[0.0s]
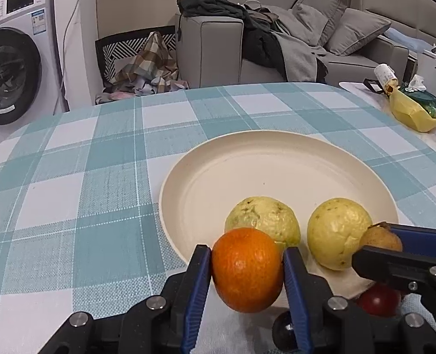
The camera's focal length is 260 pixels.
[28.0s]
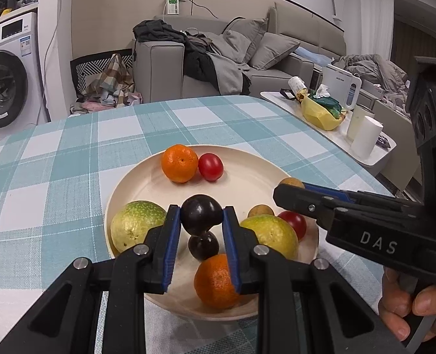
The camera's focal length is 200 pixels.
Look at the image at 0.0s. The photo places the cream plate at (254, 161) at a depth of 307 millimetres.
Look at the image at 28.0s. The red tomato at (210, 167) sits 253 millimetres from the camera.
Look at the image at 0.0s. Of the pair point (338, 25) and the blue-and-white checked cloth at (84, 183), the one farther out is point (338, 25).
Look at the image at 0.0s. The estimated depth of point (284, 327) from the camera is 141 millimetres.
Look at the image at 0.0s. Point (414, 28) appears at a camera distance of 1897 millimetres.
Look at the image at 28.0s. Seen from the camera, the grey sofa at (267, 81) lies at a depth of 1429 millimetres.
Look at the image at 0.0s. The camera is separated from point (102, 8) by 1474 millimetres.
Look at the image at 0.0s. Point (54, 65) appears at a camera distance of 1141 millimetres.
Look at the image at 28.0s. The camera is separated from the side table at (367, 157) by 603 millimetres.
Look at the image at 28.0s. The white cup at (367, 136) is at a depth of 564 millimetres.
